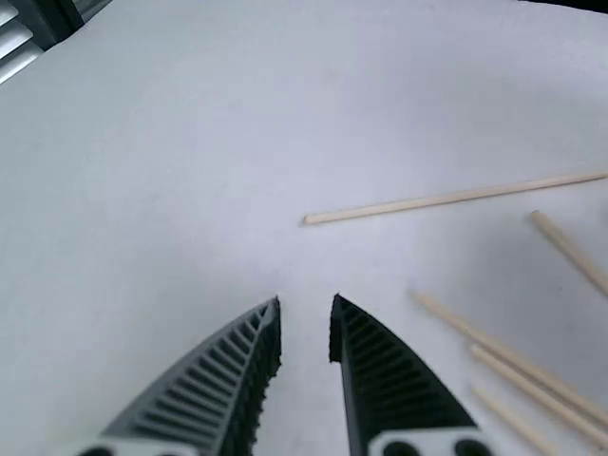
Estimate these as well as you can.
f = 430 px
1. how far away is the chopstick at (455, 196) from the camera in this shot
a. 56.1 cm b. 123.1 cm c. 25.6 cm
c. 25.6 cm
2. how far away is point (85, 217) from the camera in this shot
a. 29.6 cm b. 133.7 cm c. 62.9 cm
a. 29.6 cm
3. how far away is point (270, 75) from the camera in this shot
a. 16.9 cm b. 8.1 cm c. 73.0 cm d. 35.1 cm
d. 35.1 cm
